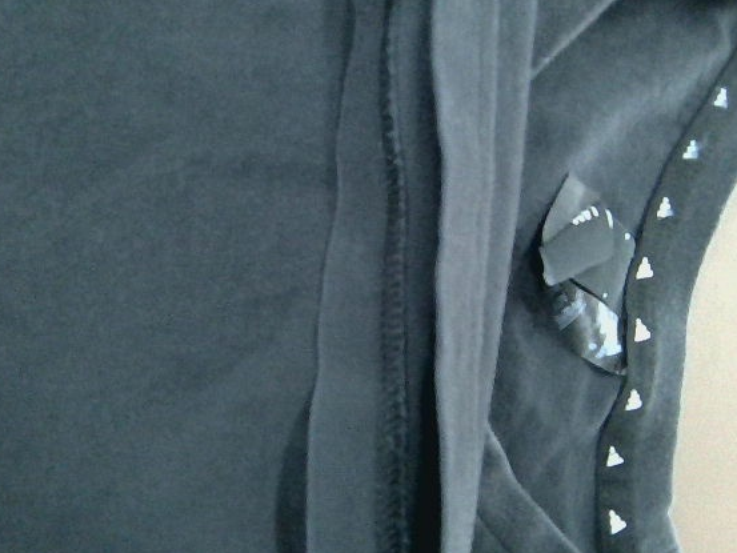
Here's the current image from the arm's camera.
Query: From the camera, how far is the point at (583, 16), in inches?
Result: 7in
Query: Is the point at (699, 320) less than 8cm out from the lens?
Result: no
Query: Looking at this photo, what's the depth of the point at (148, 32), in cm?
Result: 14cm
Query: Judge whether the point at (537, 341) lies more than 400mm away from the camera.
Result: no
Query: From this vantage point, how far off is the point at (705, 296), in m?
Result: 0.19m
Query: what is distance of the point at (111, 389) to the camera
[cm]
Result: 14cm
